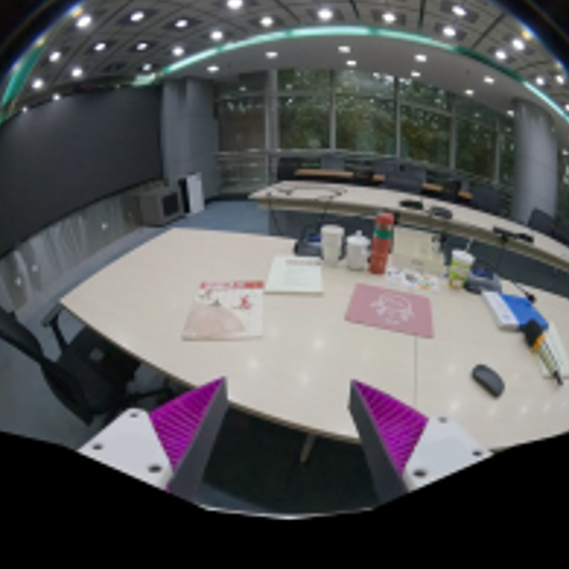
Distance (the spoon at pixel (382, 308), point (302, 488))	not in frame
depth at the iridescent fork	not visible
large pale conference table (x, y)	(167, 284)
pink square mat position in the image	(392, 310)
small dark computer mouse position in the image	(488, 380)
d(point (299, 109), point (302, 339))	5.30 m
